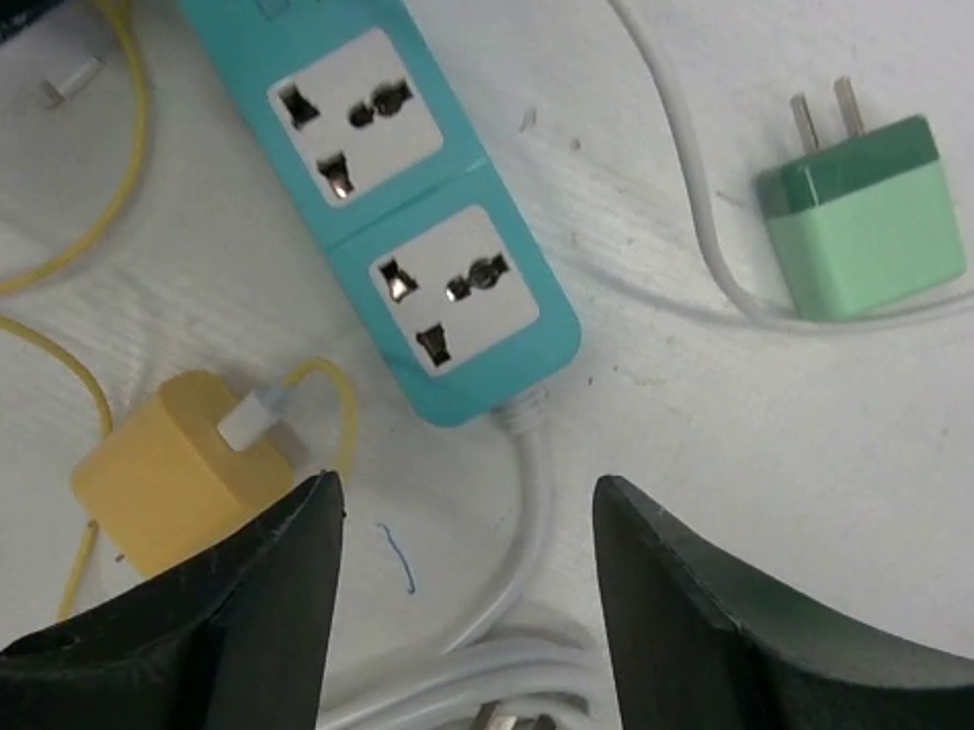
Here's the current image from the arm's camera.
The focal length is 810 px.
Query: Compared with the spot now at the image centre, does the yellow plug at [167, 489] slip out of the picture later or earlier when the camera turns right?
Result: earlier
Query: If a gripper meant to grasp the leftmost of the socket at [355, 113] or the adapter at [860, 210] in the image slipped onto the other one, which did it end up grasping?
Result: the adapter
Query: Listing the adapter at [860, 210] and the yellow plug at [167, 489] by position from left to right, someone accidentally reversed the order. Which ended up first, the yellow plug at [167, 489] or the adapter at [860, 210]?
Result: the adapter
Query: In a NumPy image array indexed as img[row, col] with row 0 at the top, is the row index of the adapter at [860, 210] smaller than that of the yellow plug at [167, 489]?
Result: yes
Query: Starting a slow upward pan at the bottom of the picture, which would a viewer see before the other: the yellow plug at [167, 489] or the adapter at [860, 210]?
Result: the yellow plug
